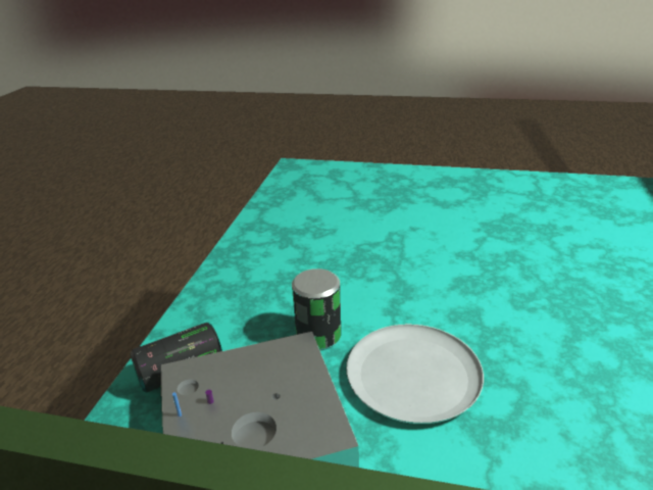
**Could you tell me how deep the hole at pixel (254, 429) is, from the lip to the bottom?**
~17 millimetres

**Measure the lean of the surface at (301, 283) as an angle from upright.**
~89 degrees

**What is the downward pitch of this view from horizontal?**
~32 degrees

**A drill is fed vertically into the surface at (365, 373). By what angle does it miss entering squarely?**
~1 degree

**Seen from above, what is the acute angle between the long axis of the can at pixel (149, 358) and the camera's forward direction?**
~61 degrees

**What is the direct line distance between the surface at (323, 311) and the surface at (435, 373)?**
~187 millimetres

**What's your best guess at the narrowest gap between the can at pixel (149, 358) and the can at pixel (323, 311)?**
~120 millimetres

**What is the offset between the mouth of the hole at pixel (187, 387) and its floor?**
~8 millimetres

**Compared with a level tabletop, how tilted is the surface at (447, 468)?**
~0 degrees

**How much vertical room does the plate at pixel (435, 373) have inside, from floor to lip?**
~14 millimetres

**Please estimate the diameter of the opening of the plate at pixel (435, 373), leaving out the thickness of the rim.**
~194 millimetres

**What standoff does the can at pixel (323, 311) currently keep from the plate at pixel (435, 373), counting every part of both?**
~36 millimetres

